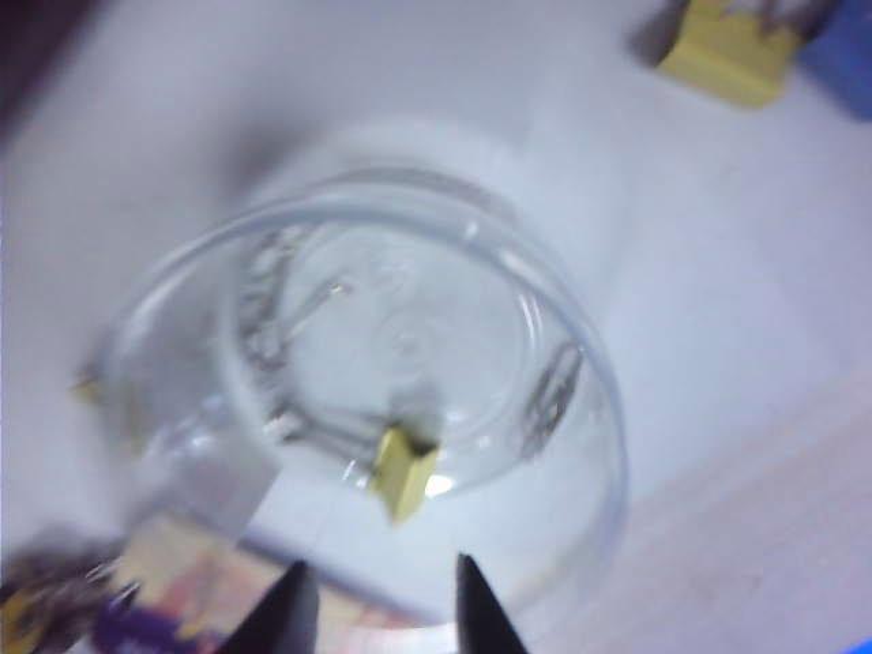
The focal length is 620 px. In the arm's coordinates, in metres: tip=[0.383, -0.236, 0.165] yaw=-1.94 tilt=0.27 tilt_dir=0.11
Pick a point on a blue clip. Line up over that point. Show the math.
Blue clip: at (837, 55)
Going straight down, the gripper lands at: (452, 387)
Error right in the picture ≈ 0.080 m
Error up in the picture ≈ 0.085 m
Picture right, in the arm's axes = (cos(yaw), sin(yaw)) = (cos(-1.94), sin(-1.94)) = (-0.361, -0.933)
Picture up, in the arm's axes = (-sin(yaw), cos(yaw)) = (0.933, -0.361)
Move = error right × picture right + error up × picture up = 0.080 × (-0.361, -0.933) + 0.085 × (0.933, -0.361) = (0.050, -0.105) m
Target = tip + move = (0.383, -0.236) + (0.050, -0.105) = (0.433, -0.341) m
Length of the move = √(0.050² + (-0.105)²) = 0.116 m
Lined up already (within 0.02 m)? 0.116 ≥ 0.02, so no
